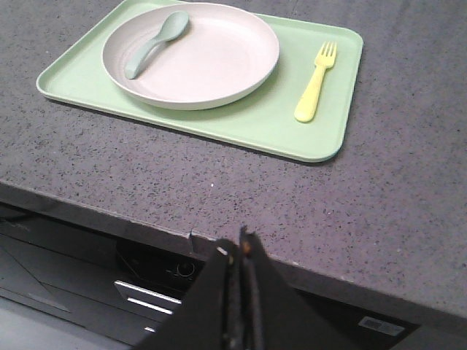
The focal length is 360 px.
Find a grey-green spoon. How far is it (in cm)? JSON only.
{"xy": [174, 25], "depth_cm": 51.3}
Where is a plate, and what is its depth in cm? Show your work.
Position in the image: (224, 55)
Opposite edges: (102, 56), (278, 56)
Size in the image = 278 − 102 = 176 px
True size ≈ 21.8 cm
Depth = focal length × true size / size in the image = 360 × 21.8 / 176 = 44.6 cm
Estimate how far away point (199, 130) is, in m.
0.39
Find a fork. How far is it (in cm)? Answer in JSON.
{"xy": [325, 60], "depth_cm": 47.9}
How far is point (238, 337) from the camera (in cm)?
10.1
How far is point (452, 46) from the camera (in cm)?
50.7
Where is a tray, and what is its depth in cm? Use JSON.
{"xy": [258, 122], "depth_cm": 41.0}
